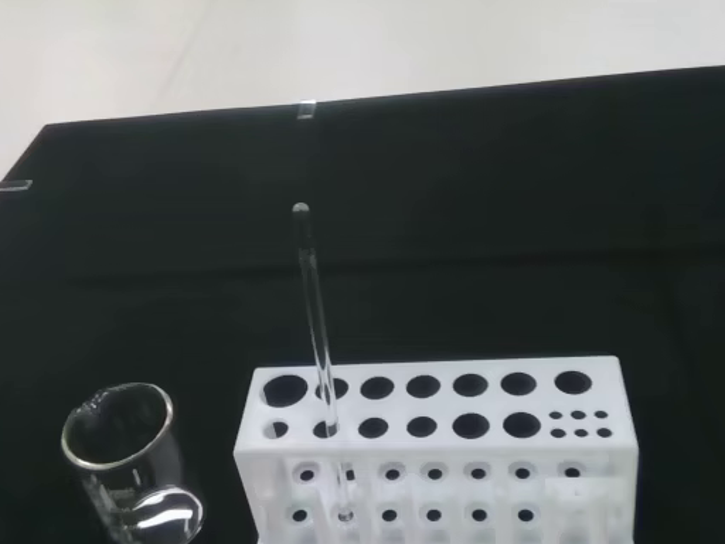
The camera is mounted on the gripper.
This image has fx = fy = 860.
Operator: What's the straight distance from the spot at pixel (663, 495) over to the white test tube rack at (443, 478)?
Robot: Approximately 15.0 cm
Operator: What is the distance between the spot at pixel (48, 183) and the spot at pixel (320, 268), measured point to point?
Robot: Approximately 38.3 cm
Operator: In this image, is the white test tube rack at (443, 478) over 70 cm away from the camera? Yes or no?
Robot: No
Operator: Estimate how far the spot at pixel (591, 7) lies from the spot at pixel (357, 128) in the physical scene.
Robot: Approximately 220.4 cm
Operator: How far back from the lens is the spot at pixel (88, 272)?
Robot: Approximately 82.5 cm
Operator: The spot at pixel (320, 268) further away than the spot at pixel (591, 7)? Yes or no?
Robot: No
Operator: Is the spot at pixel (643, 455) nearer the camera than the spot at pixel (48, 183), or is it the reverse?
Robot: The spot at pixel (643, 455)
